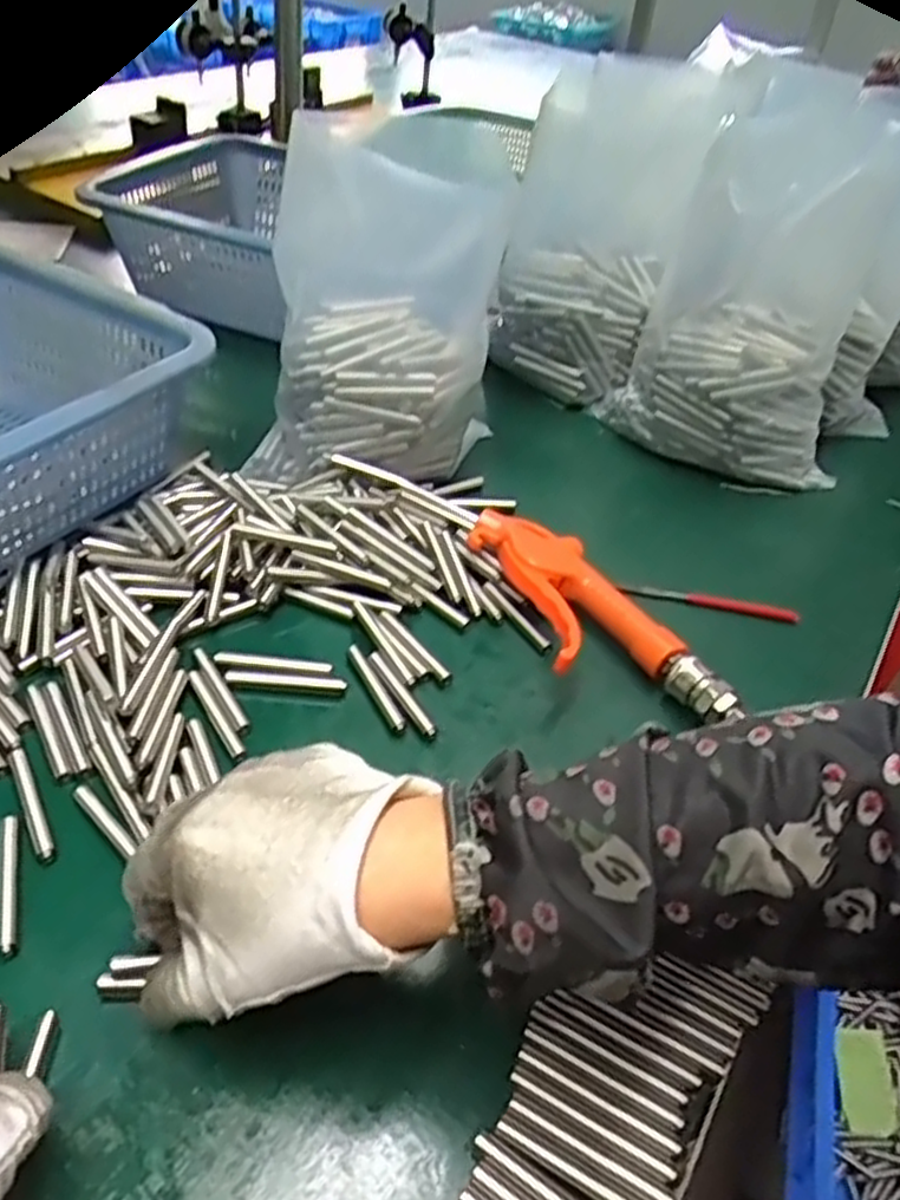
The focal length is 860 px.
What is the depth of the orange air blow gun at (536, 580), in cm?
46.9
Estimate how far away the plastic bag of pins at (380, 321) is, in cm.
50.3
